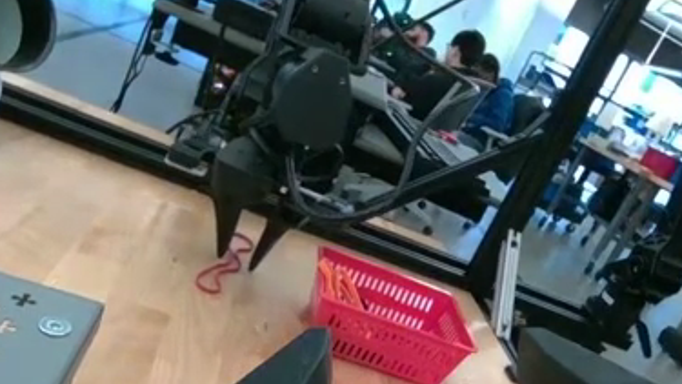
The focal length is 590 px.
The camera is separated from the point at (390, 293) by 59.8 centimetres.
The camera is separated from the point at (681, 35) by 411.3 centimetres.
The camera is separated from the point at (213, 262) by 58.3 centimetres.
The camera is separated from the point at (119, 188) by 65.5 centimetres.
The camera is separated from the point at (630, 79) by 423.2 centimetres.
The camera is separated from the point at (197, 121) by 82.8 centimetres.
